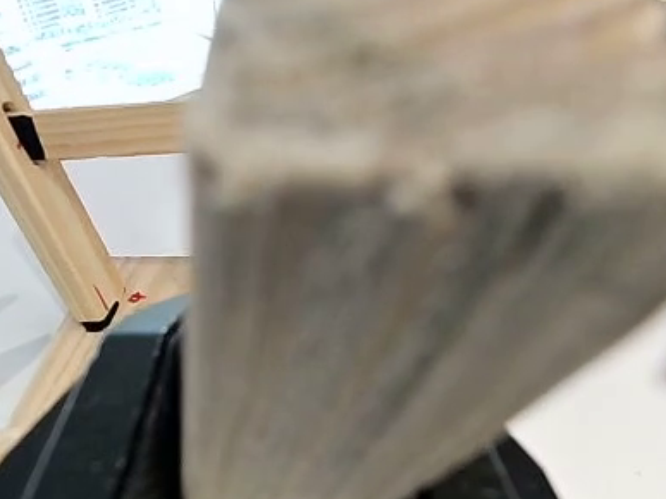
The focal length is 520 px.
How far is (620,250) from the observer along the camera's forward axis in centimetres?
4.8

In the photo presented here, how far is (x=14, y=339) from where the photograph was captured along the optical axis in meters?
0.290

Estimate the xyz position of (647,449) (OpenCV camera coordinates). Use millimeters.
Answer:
(133, 86, 237)

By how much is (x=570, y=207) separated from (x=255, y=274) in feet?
0.091

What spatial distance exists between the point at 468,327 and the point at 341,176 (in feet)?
0.066

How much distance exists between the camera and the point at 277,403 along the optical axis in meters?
0.058

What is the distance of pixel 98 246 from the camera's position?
28.4cm

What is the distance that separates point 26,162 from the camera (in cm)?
24.2

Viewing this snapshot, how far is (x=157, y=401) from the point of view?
62mm

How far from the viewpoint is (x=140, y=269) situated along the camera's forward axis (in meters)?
0.327

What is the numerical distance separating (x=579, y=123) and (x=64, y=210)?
267 millimetres

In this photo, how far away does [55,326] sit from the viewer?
29.7 cm

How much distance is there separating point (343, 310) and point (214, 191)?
0.68 inches

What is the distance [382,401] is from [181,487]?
0.099 feet

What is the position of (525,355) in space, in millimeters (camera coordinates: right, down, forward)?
(19, 11, 54)

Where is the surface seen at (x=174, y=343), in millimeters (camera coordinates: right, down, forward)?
(-22, 13, 70)

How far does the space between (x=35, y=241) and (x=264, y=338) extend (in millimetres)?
251

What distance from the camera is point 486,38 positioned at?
0.182 feet
